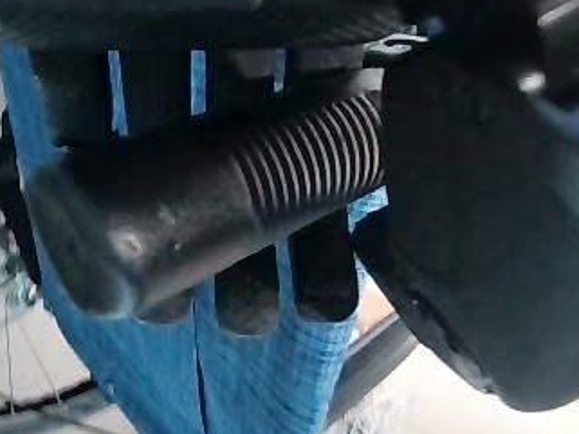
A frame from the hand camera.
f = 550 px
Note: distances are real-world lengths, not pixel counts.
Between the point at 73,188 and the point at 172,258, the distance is 2cm.
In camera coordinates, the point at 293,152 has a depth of 9cm.
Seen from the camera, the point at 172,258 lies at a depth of 8cm.
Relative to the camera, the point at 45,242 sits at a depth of 8cm.
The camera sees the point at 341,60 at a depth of 10cm.
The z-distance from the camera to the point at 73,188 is 8cm.
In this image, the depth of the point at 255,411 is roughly 23cm.
